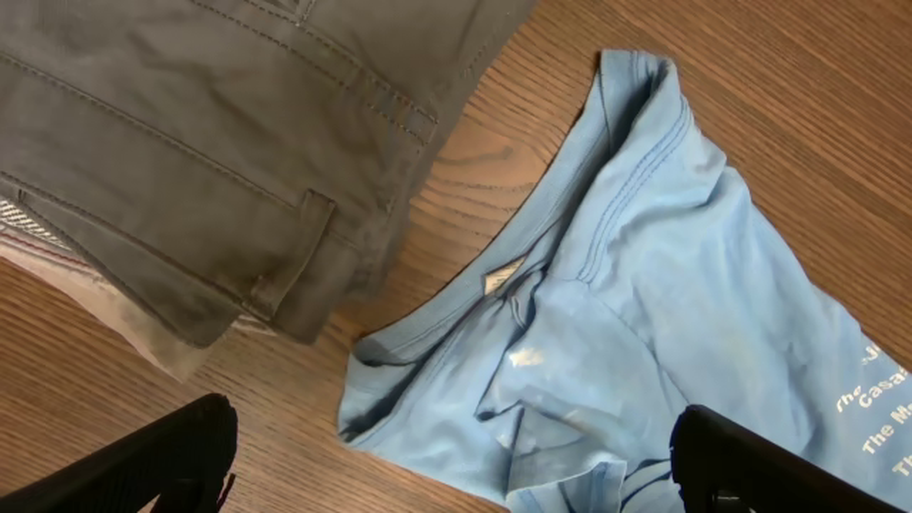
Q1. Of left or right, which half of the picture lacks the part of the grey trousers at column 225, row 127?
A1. right

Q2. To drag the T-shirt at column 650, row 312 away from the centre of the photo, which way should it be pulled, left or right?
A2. right

